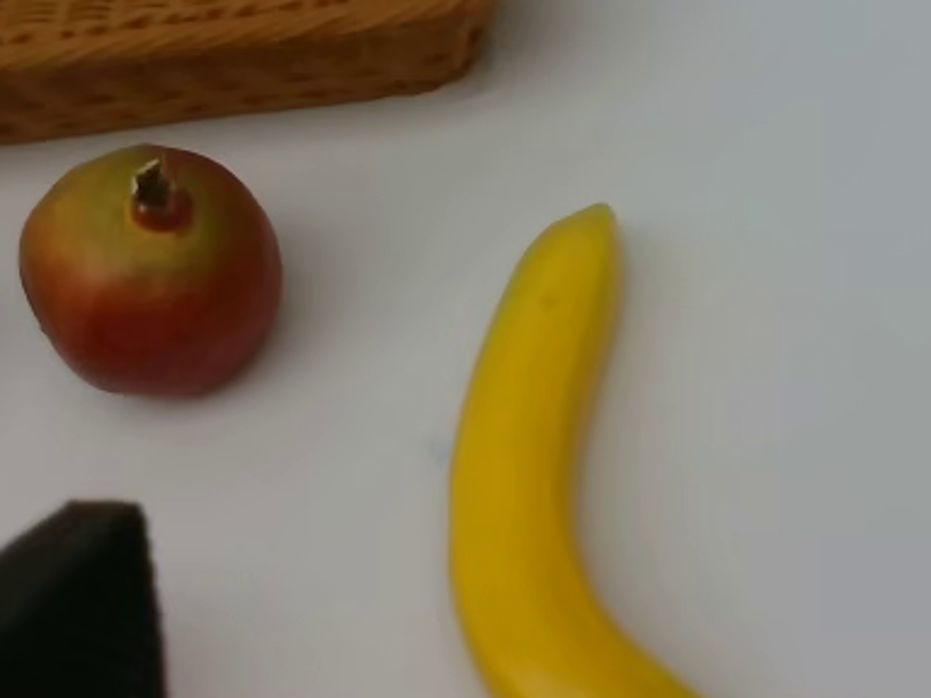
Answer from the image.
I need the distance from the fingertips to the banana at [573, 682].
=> Distance is 253 millimetres.
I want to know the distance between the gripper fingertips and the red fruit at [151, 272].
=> The fingertips are 327 millimetres from the red fruit at [151, 272].
